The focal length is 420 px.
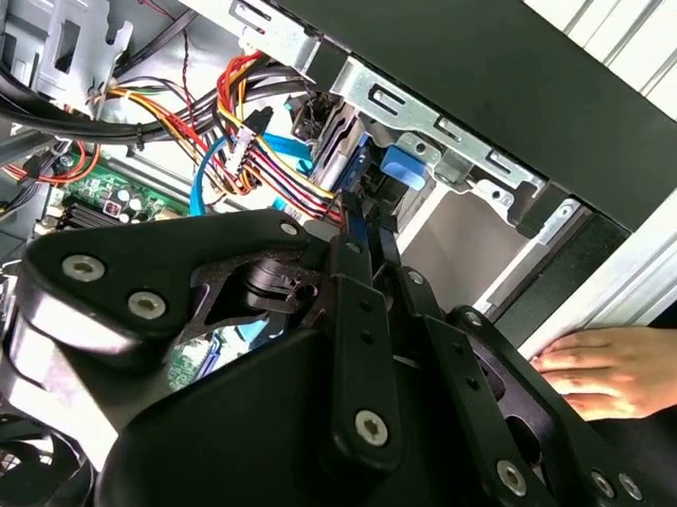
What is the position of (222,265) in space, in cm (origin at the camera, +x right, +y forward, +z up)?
(-2.5, 9.1, -0.3)

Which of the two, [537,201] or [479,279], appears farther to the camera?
[479,279]

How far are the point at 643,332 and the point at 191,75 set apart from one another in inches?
17.80

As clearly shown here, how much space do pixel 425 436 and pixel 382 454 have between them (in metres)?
0.019

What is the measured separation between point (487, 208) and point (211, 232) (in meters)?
0.180

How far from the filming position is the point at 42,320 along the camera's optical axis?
0.065 m

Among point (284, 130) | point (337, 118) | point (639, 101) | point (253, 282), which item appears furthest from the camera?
point (284, 130)

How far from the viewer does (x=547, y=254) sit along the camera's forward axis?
0.531 feet

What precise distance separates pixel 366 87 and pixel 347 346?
0.293 feet

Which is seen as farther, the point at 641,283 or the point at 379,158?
the point at 641,283

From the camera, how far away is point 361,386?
70 millimetres

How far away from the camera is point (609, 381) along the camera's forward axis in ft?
1.222

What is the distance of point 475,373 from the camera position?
8.8 centimetres

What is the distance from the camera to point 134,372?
0.068 meters

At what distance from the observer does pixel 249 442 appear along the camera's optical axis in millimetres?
60

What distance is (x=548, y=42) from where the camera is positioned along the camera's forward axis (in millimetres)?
124

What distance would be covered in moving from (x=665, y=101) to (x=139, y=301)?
38.3cm

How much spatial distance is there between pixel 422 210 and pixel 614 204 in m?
0.068

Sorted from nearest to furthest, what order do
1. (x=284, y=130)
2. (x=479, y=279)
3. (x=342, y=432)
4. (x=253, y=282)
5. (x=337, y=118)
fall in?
(x=342, y=432) → (x=253, y=282) → (x=479, y=279) → (x=337, y=118) → (x=284, y=130)

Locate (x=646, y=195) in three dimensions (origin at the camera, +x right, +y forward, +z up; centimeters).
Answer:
(11.0, 14.7, 2.0)

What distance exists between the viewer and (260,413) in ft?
0.214

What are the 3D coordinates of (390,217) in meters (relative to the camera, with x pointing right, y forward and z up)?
(0.021, 0.160, 0.013)

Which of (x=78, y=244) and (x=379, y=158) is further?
(x=379, y=158)
